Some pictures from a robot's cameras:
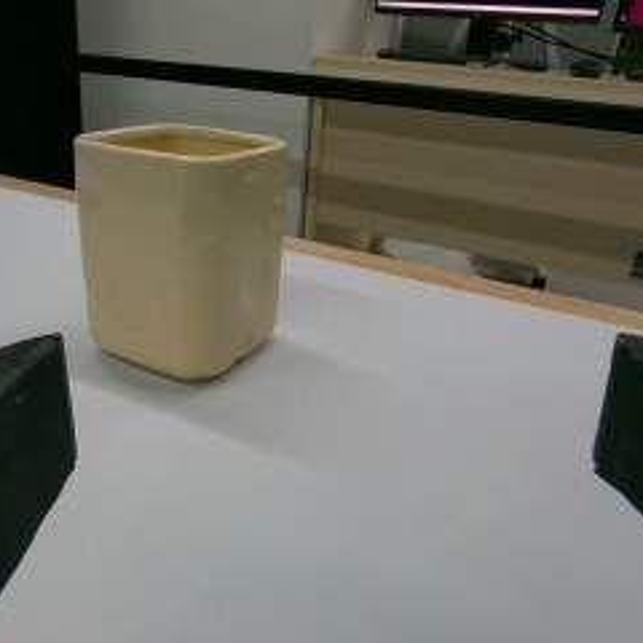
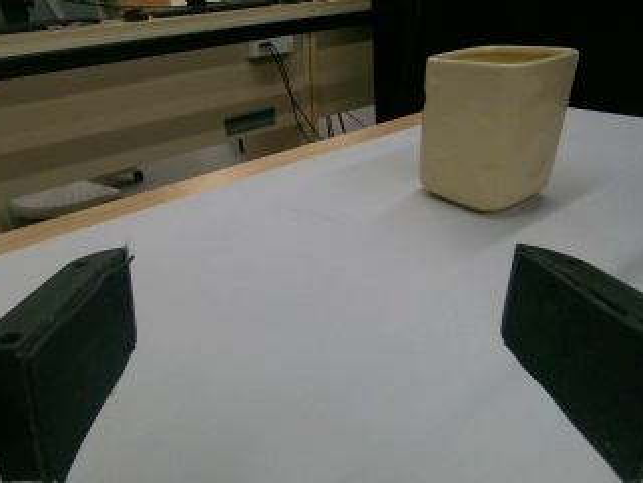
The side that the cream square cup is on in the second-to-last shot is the left.
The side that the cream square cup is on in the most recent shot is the right.
